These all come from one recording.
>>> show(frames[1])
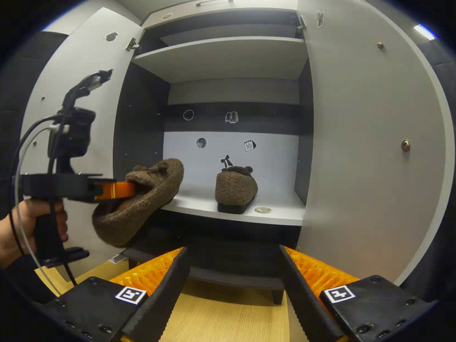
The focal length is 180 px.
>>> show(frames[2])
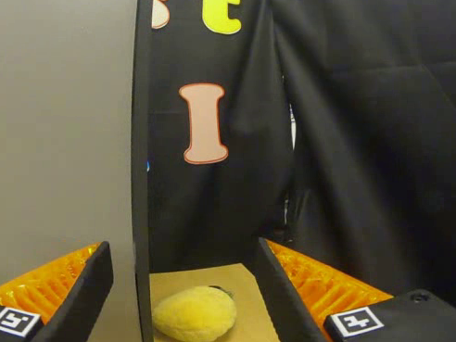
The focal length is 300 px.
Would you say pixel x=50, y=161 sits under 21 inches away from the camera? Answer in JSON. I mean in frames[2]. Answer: {"result": true}
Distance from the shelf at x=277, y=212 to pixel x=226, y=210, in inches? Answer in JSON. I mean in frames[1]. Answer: {"result_in": 4.2}
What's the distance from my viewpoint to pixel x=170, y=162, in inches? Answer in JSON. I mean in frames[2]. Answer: {"result_in": 37.6}
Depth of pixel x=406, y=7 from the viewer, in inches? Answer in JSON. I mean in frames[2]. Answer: {"result_in": 23.7}
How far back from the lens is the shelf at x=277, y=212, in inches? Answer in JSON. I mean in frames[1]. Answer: {"result_in": 13.7}
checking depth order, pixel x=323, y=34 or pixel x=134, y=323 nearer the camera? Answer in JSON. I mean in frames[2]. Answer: {"result": "pixel x=134, y=323"}
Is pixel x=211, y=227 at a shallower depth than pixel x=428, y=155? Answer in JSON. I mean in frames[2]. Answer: {"result": false}
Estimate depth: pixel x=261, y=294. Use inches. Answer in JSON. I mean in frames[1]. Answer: {"result_in": 15.1}
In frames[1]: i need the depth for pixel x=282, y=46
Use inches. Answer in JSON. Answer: {"result_in": 12.4}
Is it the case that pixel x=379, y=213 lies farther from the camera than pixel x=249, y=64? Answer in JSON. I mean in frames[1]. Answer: {"result": false}
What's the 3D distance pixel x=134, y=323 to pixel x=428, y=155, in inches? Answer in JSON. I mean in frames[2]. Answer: {"result_in": 29.1}
